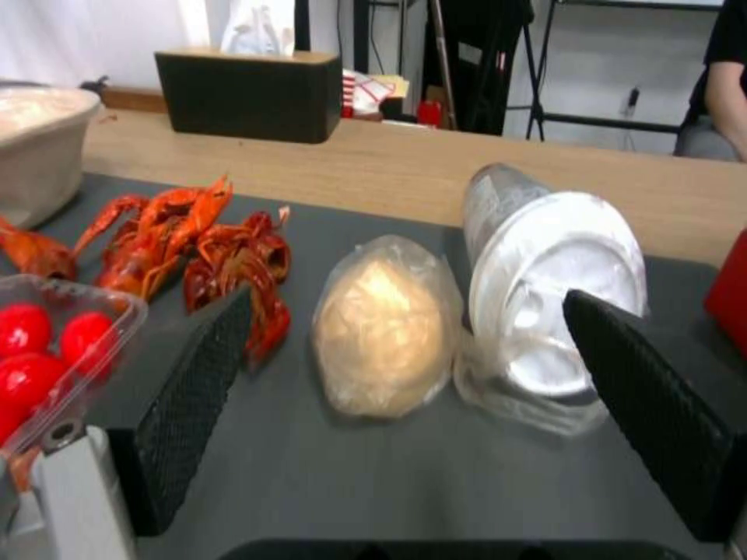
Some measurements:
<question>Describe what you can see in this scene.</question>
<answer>A dark grey mat lies on a light wooden table, holding red crayfish, a round tan item in a clear plastic bag, a cup lying on its side and a clear container of red balls or fruit. A black tissue box stands at the back of the table. The dark pads of a gripper reach in from both sides, and part of a person is visible at the far right.</answer>
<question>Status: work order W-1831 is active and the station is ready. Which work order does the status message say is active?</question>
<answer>W-1831</answer>
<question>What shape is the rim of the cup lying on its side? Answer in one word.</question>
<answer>Round</answer>
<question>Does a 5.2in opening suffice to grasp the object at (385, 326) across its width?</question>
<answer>Yes.</answer>
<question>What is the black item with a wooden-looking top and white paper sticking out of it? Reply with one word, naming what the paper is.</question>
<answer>Tissue</answer>
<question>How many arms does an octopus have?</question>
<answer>An octopus has eight arms.</answer>
